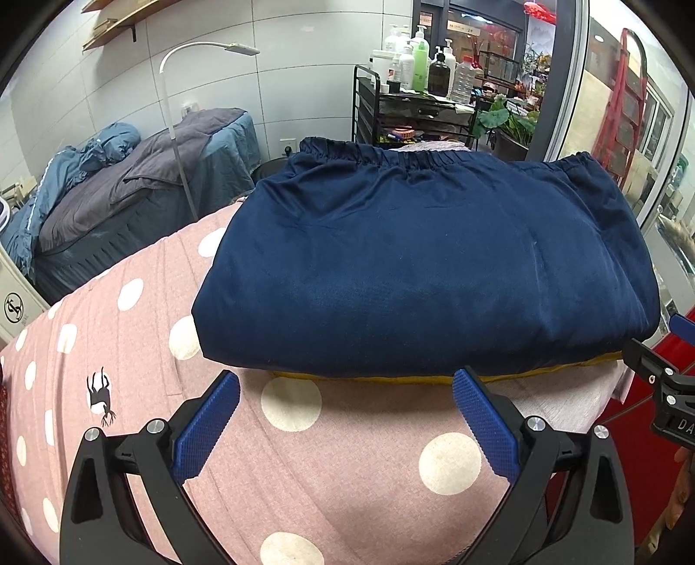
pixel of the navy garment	x=426, y=270
